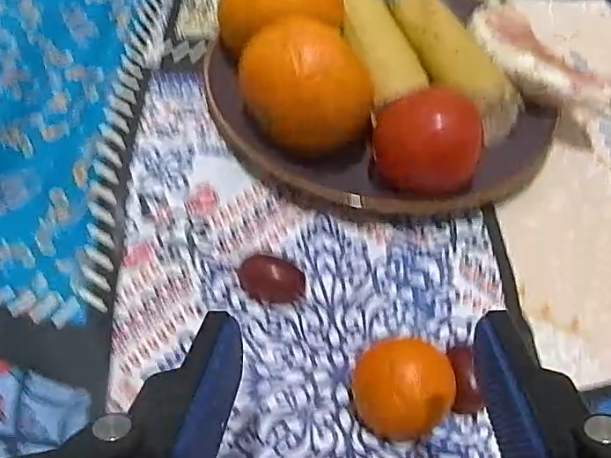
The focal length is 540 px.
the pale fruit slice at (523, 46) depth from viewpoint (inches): 11.4
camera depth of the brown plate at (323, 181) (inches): 9.4
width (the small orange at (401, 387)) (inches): 1.4
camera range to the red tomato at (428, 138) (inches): 8.7
